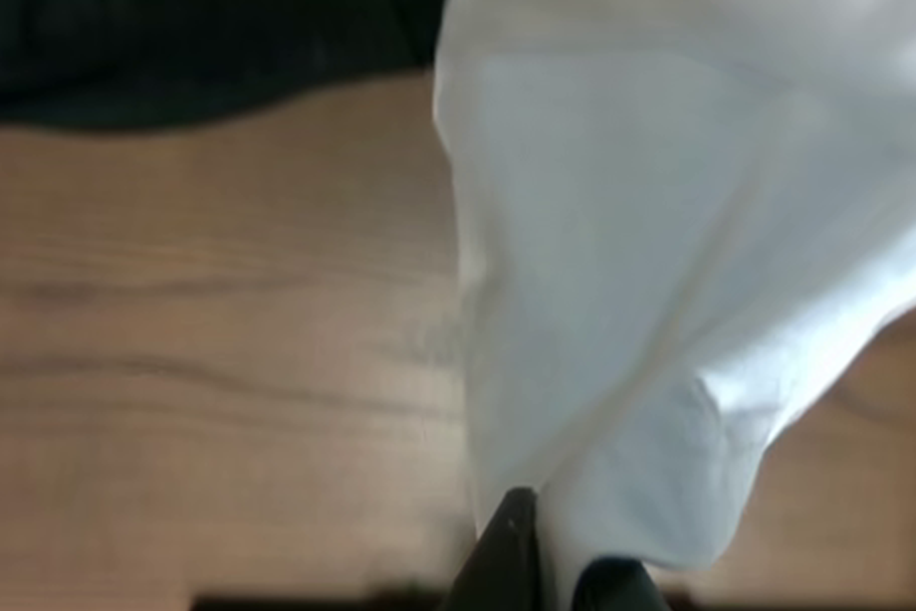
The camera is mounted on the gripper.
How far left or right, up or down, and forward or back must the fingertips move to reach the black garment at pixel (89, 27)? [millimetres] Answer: left by 197 mm, up by 52 mm and forward by 223 mm
